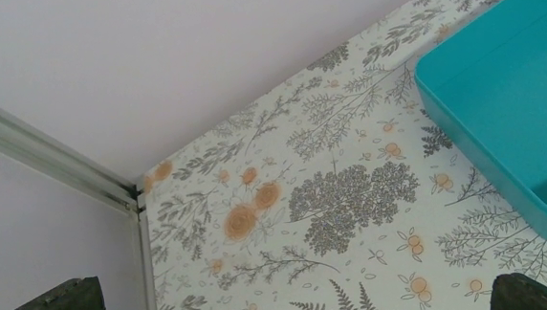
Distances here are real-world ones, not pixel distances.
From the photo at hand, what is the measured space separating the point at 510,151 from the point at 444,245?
98 mm

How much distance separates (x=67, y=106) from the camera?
1.578ft

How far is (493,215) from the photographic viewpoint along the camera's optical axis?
32.6 centimetres

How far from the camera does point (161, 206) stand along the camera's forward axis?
52.4cm

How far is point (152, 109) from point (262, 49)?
15.6 cm

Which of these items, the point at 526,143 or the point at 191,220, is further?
the point at 191,220

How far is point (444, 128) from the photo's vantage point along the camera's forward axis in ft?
1.215

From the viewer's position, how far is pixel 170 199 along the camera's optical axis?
0.521m

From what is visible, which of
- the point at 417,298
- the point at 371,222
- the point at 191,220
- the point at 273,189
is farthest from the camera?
the point at 191,220

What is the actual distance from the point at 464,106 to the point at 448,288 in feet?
0.547

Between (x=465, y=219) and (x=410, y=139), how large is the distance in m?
0.094

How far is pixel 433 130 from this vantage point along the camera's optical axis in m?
0.388

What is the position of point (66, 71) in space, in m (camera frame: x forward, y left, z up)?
(0.450, 0.223, 0.090)

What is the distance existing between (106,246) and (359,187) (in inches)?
13.20

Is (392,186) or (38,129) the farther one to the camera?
(38,129)

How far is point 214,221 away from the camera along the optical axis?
0.467m

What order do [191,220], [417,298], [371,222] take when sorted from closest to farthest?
[417,298]
[371,222]
[191,220]

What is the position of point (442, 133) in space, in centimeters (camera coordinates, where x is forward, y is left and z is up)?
(38.2, -15.8, 2.0)

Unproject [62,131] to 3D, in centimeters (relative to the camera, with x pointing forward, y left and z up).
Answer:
(50.5, 25.4, 2.8)

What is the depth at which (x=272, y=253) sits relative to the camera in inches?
16.21

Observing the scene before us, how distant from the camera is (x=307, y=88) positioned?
0.496 metres

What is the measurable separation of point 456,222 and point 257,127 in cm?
25.5

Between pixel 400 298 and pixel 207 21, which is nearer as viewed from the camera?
pixel 400 298
